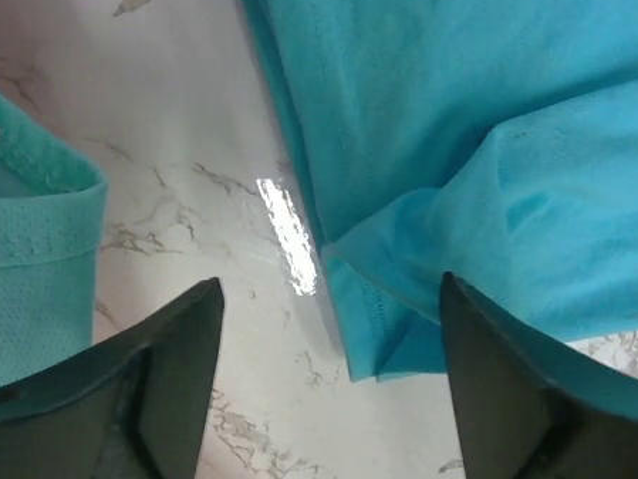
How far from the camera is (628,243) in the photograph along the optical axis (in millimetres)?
203

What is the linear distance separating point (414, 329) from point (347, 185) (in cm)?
5.7

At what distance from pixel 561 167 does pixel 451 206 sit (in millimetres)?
42

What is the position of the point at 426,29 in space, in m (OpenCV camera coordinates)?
(0.033, -0.064, 0.167)

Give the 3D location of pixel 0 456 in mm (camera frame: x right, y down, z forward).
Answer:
(-31, 21, 55)

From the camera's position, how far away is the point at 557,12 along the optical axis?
16.6cm

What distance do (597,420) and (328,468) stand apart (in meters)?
0.209

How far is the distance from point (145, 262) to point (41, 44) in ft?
0.260

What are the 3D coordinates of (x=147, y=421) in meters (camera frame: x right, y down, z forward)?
(-0.029, 0.031, 0.096)

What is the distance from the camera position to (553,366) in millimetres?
87

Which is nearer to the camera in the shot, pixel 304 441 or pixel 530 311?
pixel 530 311

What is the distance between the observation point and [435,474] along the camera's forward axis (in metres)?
0.257

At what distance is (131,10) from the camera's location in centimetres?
16.5

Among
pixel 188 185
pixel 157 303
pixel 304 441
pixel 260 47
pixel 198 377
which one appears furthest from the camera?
pixel 304 441

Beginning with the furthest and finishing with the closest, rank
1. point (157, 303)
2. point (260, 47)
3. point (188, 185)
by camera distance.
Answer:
point (157, 303) > point (188, 185) > point (260, 47)

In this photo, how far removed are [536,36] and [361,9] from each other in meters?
0.056

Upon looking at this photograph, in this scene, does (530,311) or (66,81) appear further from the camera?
(530,311)

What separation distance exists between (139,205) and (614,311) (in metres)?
0.183

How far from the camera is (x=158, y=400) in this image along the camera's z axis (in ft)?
0.332

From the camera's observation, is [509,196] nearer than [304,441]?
Yes

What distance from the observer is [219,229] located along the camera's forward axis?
0.199 metres

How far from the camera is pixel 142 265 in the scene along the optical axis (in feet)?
0.672

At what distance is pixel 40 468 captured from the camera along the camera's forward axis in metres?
0.063
